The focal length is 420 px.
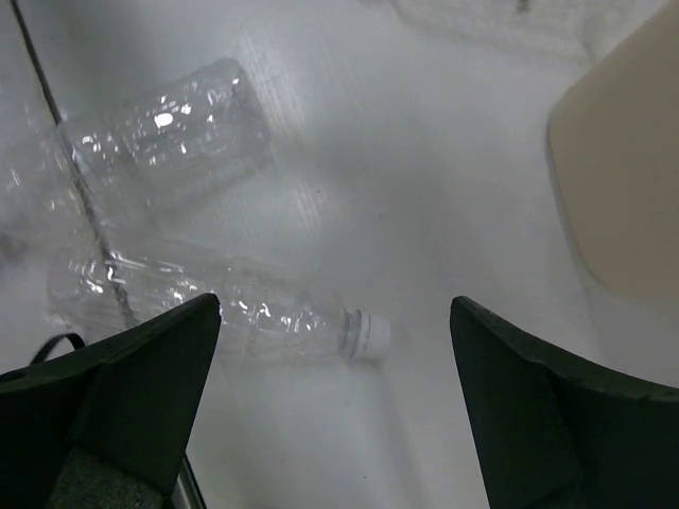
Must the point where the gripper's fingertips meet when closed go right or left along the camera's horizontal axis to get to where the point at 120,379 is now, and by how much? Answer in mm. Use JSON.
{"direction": "left", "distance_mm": 42}

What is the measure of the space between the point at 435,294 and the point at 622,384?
0.818 feet

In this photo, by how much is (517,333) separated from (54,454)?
9.9cm

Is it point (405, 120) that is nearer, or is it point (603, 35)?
point (405, 120)

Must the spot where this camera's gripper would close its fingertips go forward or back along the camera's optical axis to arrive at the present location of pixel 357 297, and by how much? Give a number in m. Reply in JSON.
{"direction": "forward", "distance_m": 0.165}

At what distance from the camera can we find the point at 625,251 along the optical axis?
0.280m

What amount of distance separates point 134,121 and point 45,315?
15.2 centimetres

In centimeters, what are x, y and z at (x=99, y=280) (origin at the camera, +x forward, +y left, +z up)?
(29.3, 17.7, -2.1)

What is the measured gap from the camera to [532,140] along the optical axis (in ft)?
1.118

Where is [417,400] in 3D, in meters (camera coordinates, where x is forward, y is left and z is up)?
(0.313, -0.052, -0.112)

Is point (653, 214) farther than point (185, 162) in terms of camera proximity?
No

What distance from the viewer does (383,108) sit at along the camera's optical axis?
0.329 m

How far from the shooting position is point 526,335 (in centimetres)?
10.4

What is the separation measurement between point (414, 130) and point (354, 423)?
0.229m

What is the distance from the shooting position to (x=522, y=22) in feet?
1.145

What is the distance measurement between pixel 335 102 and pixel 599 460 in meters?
0.307

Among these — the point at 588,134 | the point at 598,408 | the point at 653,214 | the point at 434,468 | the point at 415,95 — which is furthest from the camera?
the point at 415,95

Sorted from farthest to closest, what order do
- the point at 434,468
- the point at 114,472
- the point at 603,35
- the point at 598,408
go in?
the point at 603,35 → the point at 434,468 → the point at 114,472 → the point at 598,408

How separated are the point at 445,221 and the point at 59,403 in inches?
11.44

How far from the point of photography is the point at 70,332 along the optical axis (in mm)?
286

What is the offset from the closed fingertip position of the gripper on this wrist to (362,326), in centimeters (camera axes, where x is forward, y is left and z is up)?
(14.1, -1.5, -3.3)

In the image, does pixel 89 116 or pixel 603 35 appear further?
pixel 603 35

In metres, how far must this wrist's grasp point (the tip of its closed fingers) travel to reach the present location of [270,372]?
0.176

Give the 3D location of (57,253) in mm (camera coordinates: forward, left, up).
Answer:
(291, 206, -2)

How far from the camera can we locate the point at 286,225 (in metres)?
0.313

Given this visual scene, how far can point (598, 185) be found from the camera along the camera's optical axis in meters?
0.287

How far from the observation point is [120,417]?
8.6 cm
